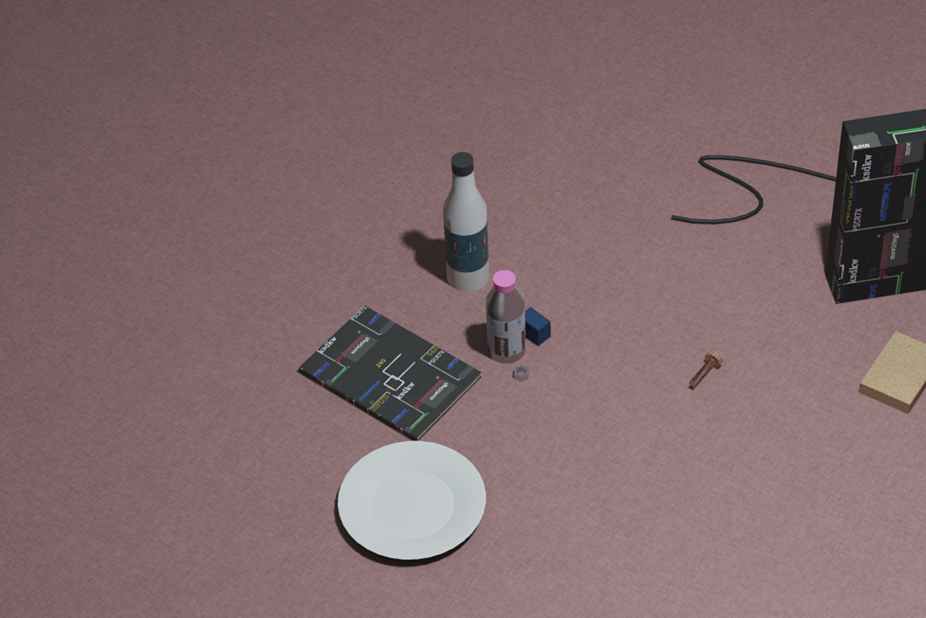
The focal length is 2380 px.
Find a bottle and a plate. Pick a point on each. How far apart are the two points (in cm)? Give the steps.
Bottle: pixel (465, 229), depth ≈ 325.3 cm
Plate: pixel (411, 500), depth ≈ 310.2 cm
Difference across the image ≈ 36.5 cm
Depth difference = 325.3 - 310.2 = 15.1 cm
Straight-line distance = sqrt(difference across the image^2 + depth difference^2) = sqrt(36.5^2 + 15.1^2) = 39.5 cm
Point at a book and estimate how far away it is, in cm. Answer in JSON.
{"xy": [390, 373], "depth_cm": 323.9}
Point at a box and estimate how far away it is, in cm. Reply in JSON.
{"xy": [897, 373], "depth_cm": 319.4}
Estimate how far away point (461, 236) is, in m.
3.265
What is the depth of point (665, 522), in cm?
306.9
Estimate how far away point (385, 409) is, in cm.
319.7
